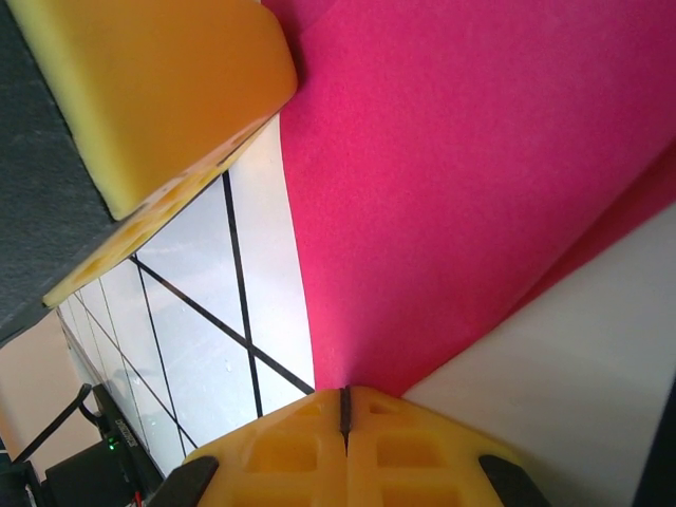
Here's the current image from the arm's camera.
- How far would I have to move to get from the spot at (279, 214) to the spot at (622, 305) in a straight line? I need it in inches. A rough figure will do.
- 3 inches
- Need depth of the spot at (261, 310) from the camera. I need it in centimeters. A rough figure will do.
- 12 centimeters
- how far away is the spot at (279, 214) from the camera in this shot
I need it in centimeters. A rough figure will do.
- 10 centimeters
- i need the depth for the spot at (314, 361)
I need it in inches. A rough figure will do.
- 4 inches
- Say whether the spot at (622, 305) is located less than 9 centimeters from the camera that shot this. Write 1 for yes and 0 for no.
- 1
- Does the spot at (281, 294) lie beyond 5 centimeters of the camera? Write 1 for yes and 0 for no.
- 1
